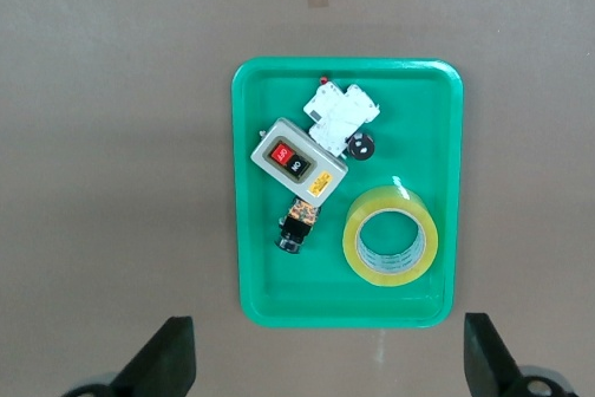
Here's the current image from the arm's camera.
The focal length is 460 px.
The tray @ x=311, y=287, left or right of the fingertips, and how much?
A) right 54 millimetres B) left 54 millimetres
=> B
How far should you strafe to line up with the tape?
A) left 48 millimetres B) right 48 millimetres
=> B
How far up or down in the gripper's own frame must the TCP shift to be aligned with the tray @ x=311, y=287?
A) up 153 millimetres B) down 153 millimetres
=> B
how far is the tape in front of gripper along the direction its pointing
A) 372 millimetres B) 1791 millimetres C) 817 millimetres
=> A
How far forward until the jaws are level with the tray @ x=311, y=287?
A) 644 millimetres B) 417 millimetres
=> B
